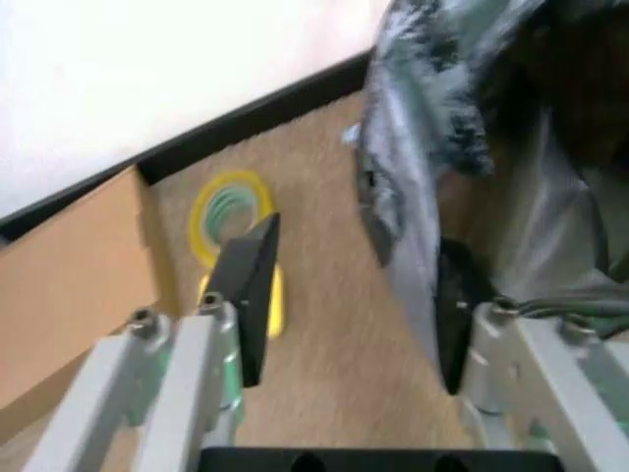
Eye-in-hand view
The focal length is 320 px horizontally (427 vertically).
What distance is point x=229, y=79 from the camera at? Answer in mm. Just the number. 463
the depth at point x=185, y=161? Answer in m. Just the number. 0.531
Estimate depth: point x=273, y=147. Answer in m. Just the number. 0.524
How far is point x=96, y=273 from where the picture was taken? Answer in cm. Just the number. 43.5
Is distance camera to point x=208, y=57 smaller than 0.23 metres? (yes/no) no
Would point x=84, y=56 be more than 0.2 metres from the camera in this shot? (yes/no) yes
